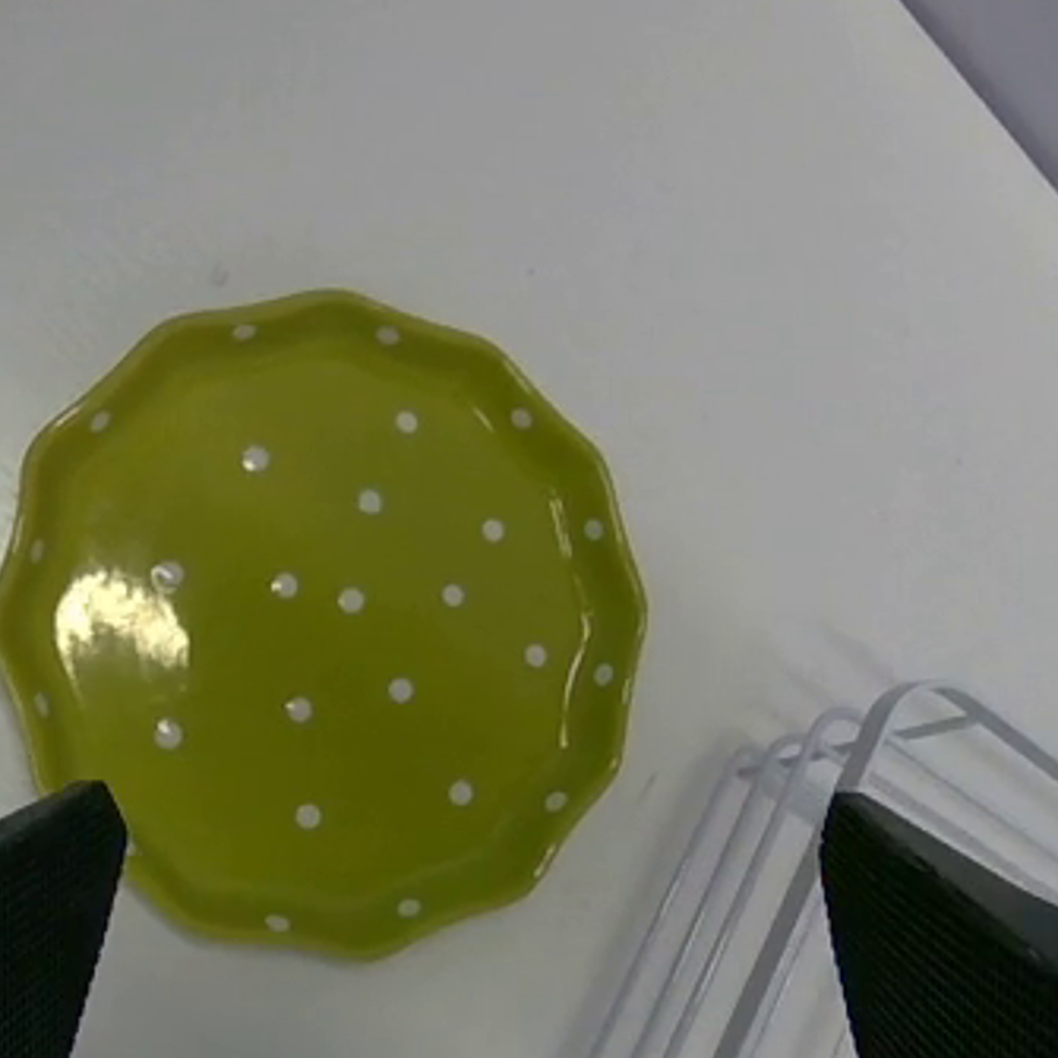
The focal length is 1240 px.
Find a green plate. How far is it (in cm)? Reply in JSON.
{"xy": [317, 604], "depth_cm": 37.3}
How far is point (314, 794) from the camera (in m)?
0.37
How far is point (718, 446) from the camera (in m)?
0.44
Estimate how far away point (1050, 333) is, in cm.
50.5
